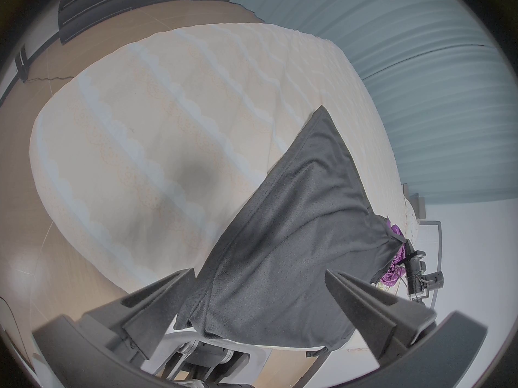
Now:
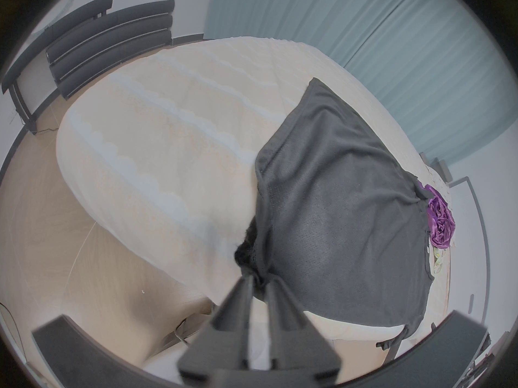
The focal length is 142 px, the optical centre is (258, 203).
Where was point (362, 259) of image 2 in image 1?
[290, 309]
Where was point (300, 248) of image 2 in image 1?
[239, 306]
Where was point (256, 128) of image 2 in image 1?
[228, 193]
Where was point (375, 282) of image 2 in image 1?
[298, 322]
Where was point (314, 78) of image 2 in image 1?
[321, 108]
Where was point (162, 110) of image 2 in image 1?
[129, 162]
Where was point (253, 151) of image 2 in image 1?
[219, 225]
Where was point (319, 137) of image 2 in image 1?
[291, 203]
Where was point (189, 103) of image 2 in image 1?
[160, 151]
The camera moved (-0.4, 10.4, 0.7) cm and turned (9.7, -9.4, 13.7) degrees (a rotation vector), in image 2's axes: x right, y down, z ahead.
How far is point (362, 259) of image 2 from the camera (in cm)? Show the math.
Same point in image 1: (290, 309)
Lens distortion: too large to triangulate
Depth: about 13.3 cm
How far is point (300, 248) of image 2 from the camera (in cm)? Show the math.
Same point in image 1: (239, 306)
Lens distortion: too large to triangulate
Depth: about 11.3 cm
